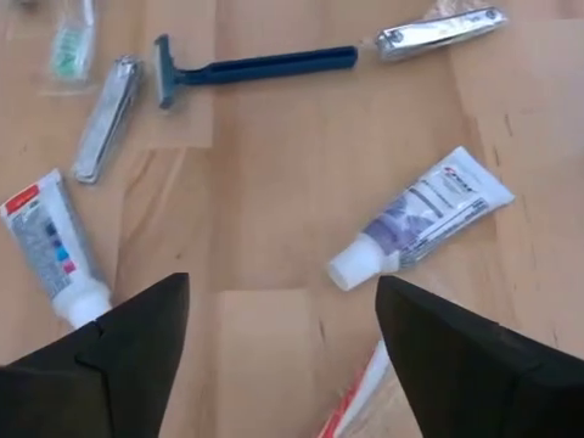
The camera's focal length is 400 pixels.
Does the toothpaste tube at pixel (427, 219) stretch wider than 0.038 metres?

No.

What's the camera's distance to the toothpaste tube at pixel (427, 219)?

Roughly 17.5 centimetres from the viewpoint.

